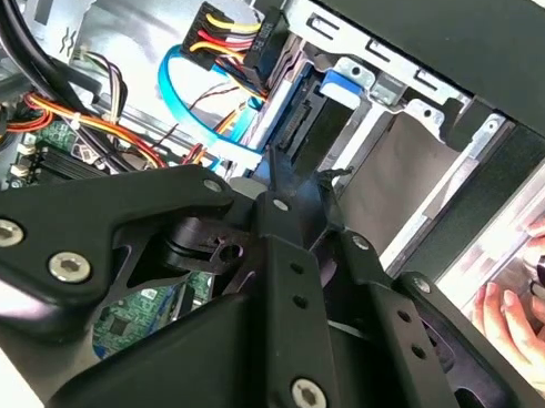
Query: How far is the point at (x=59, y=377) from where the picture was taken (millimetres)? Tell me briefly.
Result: I'd estimate 64 mm.
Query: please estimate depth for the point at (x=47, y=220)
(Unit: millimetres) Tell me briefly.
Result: 75 mm from the camera.
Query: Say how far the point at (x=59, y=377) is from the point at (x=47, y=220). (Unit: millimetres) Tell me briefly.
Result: 27 mm
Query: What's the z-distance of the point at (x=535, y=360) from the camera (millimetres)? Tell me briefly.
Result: Approximately 399 mm.
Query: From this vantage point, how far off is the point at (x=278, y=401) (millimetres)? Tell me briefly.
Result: 60 mm.
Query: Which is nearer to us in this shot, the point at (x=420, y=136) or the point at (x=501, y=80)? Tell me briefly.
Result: That's the point at (x=501, y=80).
